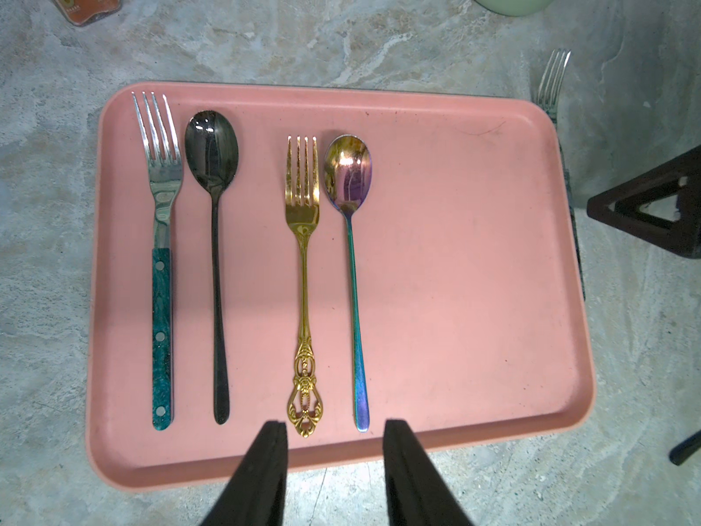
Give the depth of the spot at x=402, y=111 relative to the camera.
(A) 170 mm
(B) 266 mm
B
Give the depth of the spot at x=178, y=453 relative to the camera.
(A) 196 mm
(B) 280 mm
A
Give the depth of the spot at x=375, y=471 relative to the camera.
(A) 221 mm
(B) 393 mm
A
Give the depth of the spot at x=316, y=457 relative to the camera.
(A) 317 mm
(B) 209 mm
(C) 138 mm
B
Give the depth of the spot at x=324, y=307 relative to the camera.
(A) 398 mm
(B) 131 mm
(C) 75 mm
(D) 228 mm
D
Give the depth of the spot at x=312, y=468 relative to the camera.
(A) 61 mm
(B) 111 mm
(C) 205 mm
C
